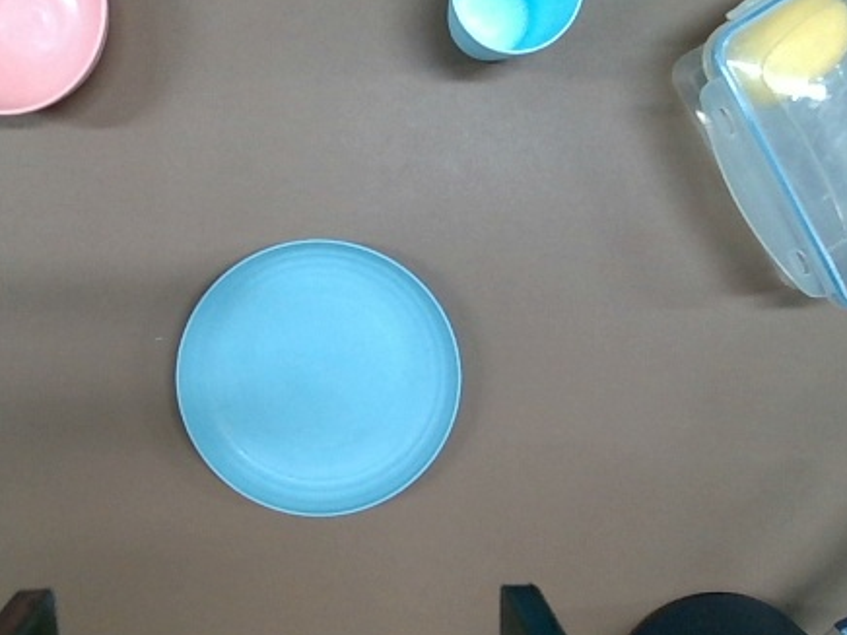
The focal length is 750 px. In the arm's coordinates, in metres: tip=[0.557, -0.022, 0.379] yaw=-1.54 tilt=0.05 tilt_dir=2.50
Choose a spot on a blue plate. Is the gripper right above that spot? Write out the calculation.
Blue plate: at (319, 358)
Going straight down, the gripper lands at: (326, 325)
Offset right in the picture ≈ -0.006 m
Offset up in the picture ≈ -0.024 m
Picture right, in the arm's axes = (cos(yaw), sin(yaw)) = (cos(-1.54), sin(-1.54)) = (0.031, -1.000)
Picture up, in the arm's axes = (-sin(yaw), cos(yaw)) = (1.000, 0.031)
Move = offset right · picture right + offset up · picture up = -0.006 · (0.031, -1.000) + (-0.024) · (1.000, 0.031) = (-0.024, 0.005) m
Goal = tip + move = (0.557, -0.022) + (-0.024, 0.005) = (0.533, -0.017) m
Length of the move = √((-0.024)² + 0.005²) = 0.025 m
Lined up (within 0.02 m)? 0.025 ≥ 0.02, so no
